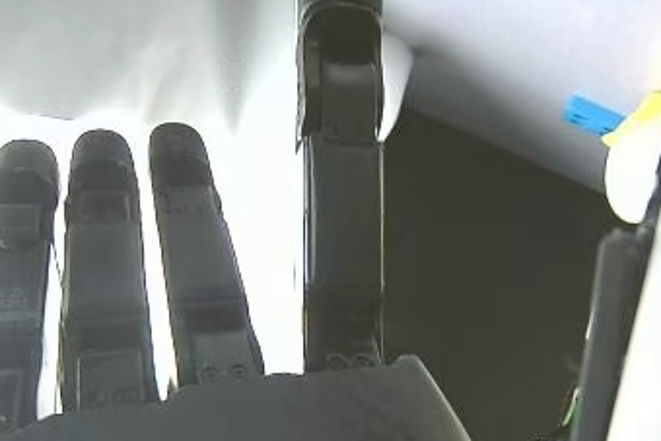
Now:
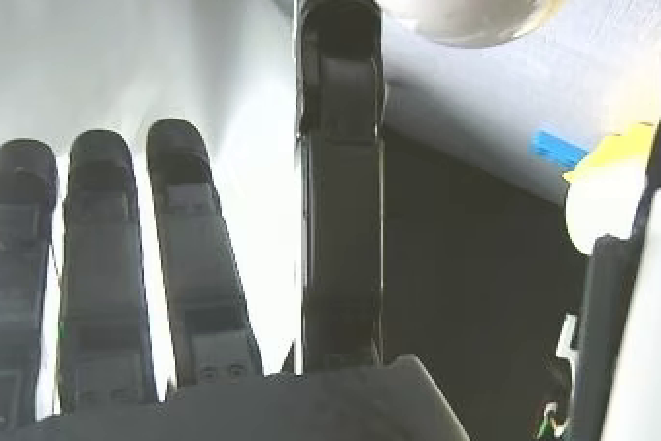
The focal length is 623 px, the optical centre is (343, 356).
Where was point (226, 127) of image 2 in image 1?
[244, 95]
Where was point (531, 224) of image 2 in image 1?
[555, 204]
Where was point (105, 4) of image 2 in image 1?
out of view
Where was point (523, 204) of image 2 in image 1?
[549, 185]
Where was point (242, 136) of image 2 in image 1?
[261, 106]
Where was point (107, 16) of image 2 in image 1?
out of view
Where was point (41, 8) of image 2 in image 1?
out of view
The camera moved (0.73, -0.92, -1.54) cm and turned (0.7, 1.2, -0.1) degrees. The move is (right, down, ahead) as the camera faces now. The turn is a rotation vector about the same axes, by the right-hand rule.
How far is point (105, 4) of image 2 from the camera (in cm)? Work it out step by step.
In image 1: out of view, so can't triangulate
Depth by eye ≈ 27.2 cm
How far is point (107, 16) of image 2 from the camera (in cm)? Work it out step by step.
In image 1: out of view, so can't triangulate
Depth by eye ≈ 27.6 cm
